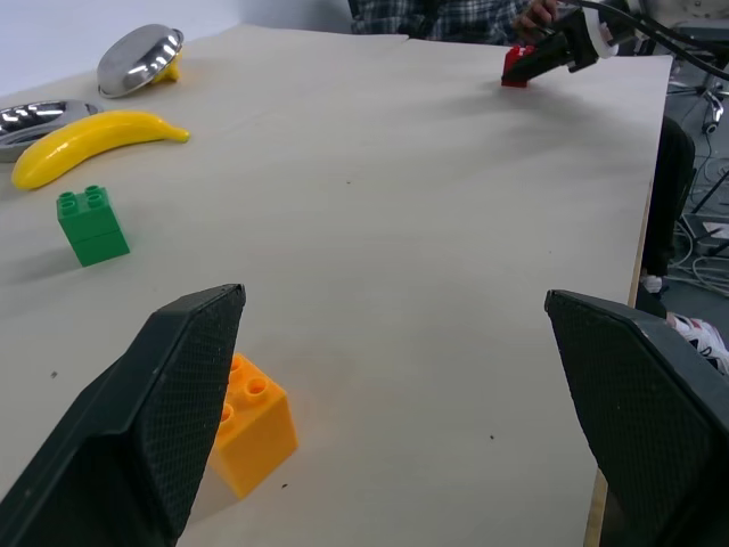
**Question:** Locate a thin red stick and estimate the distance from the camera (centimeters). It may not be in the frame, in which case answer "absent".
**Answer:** absent

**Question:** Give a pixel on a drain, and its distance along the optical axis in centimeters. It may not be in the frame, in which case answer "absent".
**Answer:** absent

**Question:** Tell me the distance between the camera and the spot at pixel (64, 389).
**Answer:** 21.5 centimetres.

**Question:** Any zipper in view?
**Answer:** No.

